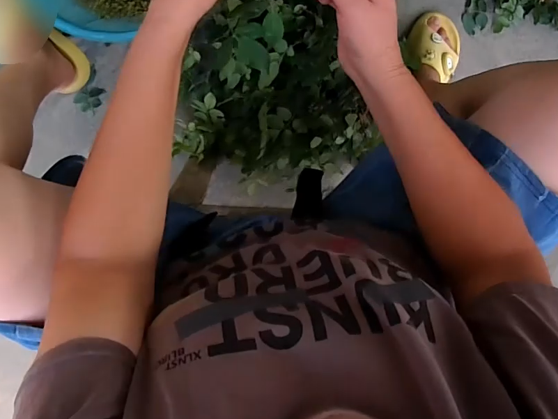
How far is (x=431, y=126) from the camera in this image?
0.35 m

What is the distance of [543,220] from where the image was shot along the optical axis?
358 mm

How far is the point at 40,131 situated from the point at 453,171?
2.703 feet

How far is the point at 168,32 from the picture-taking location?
30.8 centimetres

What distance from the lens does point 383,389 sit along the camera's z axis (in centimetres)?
22.1

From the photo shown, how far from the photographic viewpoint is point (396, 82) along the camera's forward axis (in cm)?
34.0

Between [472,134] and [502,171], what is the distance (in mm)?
55

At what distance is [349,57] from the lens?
358 mm

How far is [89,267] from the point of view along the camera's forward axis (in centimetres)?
28.9

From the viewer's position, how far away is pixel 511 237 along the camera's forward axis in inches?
12.92

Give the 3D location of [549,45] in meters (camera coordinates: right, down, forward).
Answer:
(0.614, -0.364, 0.770)

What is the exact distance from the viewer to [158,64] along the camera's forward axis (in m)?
0.31

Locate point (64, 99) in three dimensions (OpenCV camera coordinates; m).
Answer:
(-0.417, -0.223, 0.755)

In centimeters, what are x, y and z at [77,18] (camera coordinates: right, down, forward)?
(-29.3, -29.2, 54.9)
